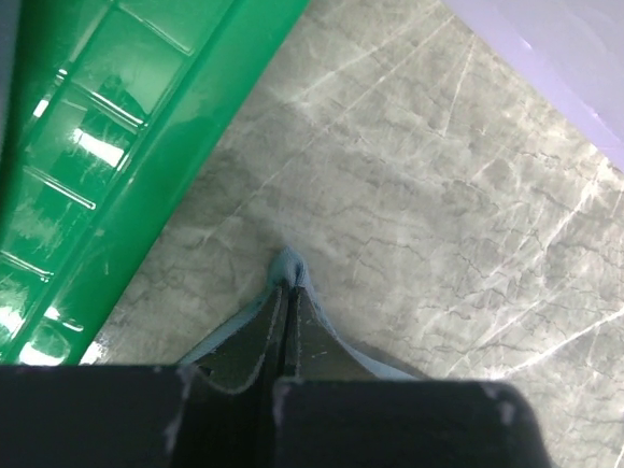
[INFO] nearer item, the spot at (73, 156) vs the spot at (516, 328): the spot at (73, 156)
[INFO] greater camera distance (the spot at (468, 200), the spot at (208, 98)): the spot at (468, 200)
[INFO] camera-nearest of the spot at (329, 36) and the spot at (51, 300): the spot at (51, 300)
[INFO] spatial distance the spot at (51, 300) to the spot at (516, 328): 0.180 m
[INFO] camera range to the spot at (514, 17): 0.159 m
